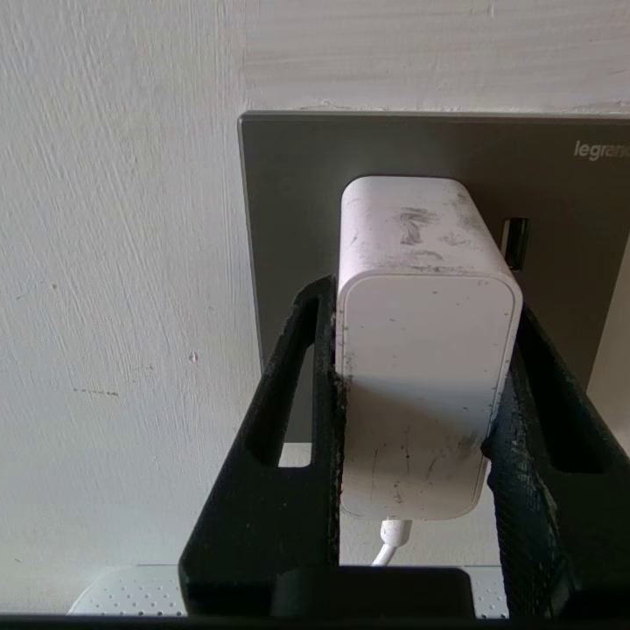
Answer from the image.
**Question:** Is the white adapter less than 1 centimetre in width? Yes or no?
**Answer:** No.

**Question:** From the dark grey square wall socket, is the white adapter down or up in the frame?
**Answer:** Down.

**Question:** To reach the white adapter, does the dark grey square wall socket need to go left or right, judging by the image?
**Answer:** Left.

